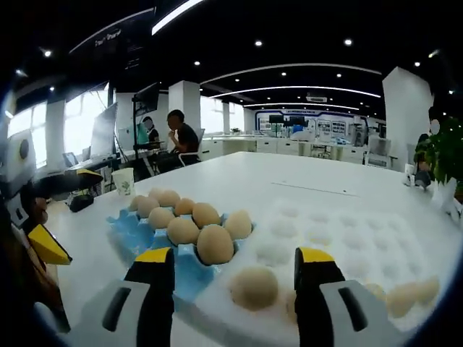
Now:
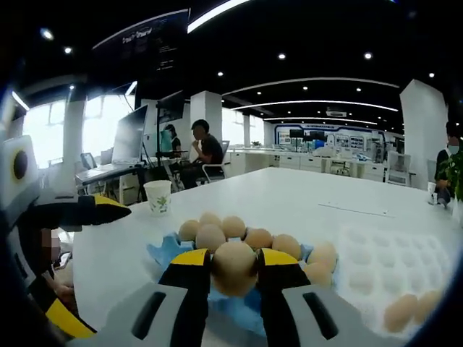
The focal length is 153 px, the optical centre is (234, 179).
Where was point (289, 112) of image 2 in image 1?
[268, 98]
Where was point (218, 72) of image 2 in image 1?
[195, 62]
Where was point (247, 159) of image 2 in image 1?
[224, 146]
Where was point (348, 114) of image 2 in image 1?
[329, 99]
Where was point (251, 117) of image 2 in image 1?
[231, 104]
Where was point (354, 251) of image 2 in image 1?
[280, 224]
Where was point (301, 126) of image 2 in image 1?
[281, 111]
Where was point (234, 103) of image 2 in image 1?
[213, 91]
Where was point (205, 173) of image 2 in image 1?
[181, 162]
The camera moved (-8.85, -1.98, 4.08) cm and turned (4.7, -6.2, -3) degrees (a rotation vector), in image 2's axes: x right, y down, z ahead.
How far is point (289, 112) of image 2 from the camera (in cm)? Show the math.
In image 1: (268, 98)
Lens distortion: too large to triangulate
Depth ≈ 592.4 cm
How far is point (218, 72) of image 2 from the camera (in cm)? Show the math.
In image 1: (195, 62)
Lens distortion: too large to triangulate
Depth ≈ 279.1 cm
